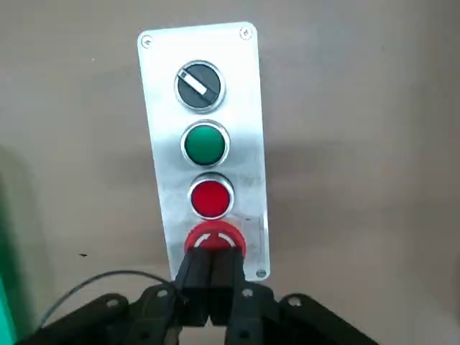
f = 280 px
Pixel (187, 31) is 6.9 cm above the tabletop.
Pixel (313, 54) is 0.0 cm above the tabletop.
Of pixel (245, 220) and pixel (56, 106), pixel (245, 220) is higher.
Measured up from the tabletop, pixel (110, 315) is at 16.4 cm.
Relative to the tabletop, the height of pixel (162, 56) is 6.9 cm.
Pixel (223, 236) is 8.9 cm above the tabletop.
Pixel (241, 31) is 6.8 cm above the tabletop.
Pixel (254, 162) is 6.9 cm above the tabletop.
